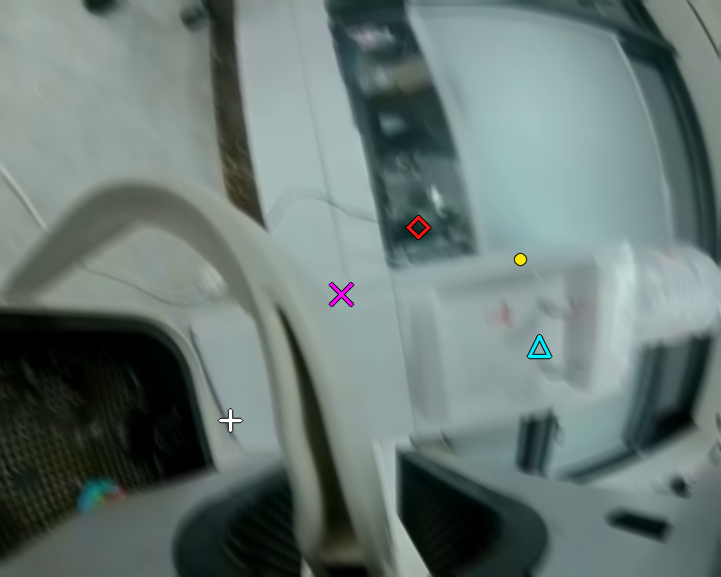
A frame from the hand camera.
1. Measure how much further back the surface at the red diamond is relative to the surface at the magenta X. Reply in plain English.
23 in behind.
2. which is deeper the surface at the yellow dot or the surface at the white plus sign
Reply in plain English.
Farther: the surface at the white plus sign
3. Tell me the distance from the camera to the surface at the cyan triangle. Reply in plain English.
About 14 in.
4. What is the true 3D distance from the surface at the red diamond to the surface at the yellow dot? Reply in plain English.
Around 26 in, point to point.
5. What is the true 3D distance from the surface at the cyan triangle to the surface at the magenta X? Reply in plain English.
Roughly 13 in in a straight line.
